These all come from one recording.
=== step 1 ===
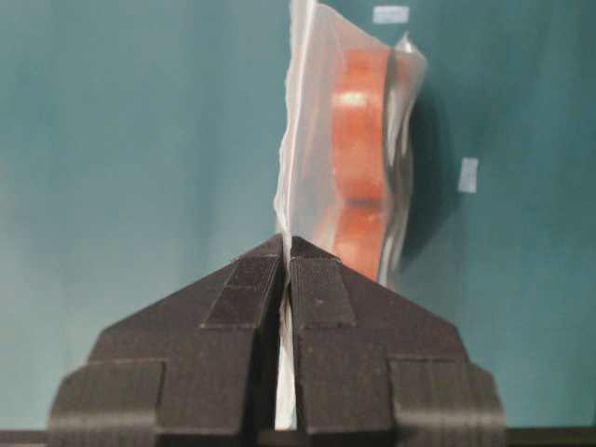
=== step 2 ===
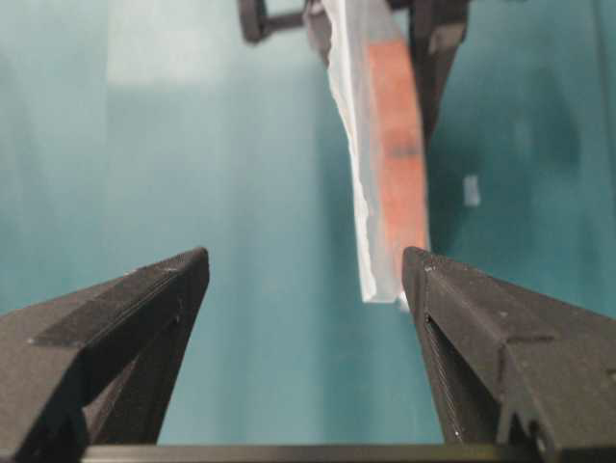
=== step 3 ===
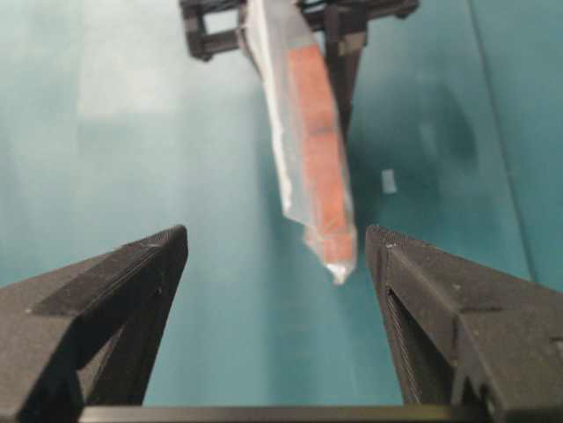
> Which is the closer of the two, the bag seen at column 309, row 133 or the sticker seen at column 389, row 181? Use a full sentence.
Measured from the camera, the closer of the bag seen at column 309, row 133 and the sticker seen at column 389, row 181 is the bag.
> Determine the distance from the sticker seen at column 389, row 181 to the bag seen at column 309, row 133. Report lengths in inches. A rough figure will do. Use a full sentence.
The actual distance between the sticker seen at column 389, row 181 and the bag seen at column 309, row 133 is close to 5in.
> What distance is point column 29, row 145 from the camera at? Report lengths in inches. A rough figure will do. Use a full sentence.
The camera sees point column 29, row 145 at a depth of 19in.
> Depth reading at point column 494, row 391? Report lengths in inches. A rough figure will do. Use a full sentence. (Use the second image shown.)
Looking through the camera, point column 494, row 391 is about 4in away.
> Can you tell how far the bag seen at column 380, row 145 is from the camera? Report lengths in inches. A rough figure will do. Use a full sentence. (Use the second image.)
The bag seen at column 380, row 145 appears at a camera distance of 12in.
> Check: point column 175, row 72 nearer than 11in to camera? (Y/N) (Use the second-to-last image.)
N
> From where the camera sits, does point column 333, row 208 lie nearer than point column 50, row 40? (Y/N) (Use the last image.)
Y
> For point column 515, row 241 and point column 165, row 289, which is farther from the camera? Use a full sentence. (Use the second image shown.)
Comparing how far point column 515, row 241 and point column 165, row 289 are from the camera, the farther is point column 515, row 241.
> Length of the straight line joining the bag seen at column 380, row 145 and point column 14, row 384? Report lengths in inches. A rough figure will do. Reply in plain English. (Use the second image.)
Straight-line distance, the bag seen at column 380, row 145 to point column 14, row 384: 10in.
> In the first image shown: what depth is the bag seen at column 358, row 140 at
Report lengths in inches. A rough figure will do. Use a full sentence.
The z-distance from the camera to the bag seen at column 358, row 140 is 9in.
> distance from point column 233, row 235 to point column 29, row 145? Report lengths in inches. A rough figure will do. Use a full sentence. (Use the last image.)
Point column 233, row 235 and point column 29, row 145 sit about 8in from each other.
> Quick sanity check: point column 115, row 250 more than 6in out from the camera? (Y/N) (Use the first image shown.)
Y
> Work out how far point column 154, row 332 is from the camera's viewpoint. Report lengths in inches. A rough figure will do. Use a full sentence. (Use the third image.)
The range from the camera to point column 154, row 332 is 5in.
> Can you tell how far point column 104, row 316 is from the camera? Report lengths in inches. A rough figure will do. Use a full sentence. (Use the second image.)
The camera sees point column 104, row 316 at a depth of 4in.
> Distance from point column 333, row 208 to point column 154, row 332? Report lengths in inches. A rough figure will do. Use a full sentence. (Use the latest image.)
The distance from point column 154, row 332 to point column 333, row 208 is 8in.
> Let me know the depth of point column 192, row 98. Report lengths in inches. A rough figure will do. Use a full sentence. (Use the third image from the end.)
From where the picture was taken, point column 192, row 98 is about 14in away.
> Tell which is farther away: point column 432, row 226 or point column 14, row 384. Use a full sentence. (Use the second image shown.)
Of the two, point column 432, row 226 and point column 14, row 384, the farther is point column 432, row 226.
